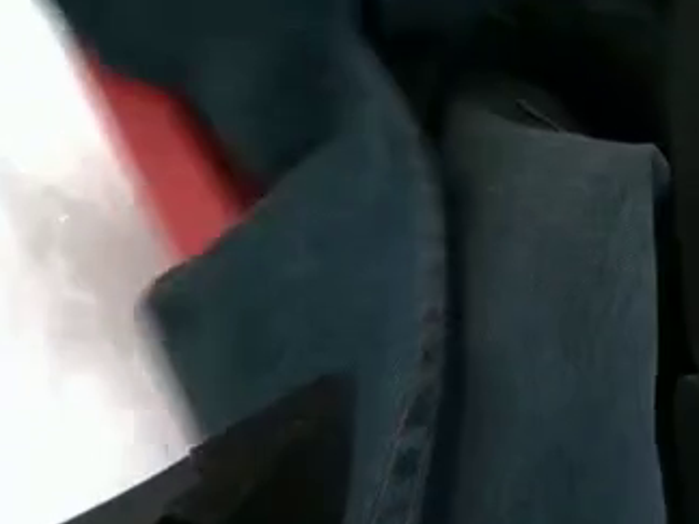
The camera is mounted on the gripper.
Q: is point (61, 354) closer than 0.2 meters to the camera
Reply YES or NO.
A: NO
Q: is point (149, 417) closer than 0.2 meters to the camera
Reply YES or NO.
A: NO
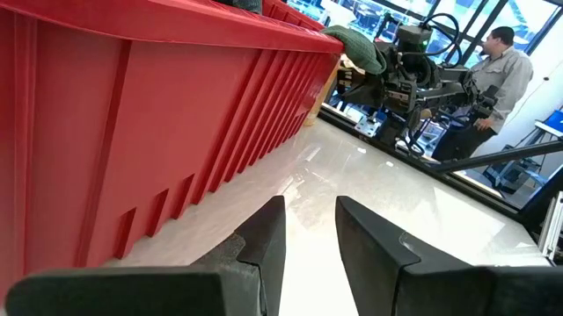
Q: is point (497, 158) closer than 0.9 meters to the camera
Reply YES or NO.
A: YES
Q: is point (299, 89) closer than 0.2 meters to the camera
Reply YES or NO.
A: NO
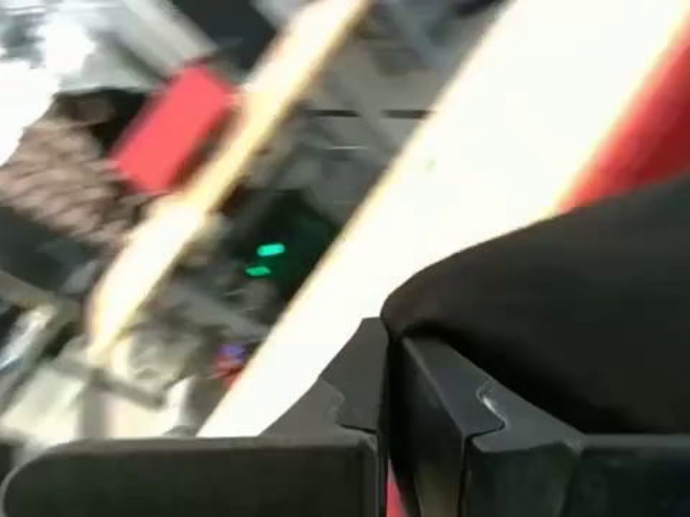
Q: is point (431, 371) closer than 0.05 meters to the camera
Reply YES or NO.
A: NO
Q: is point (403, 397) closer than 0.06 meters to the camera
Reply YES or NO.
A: NO
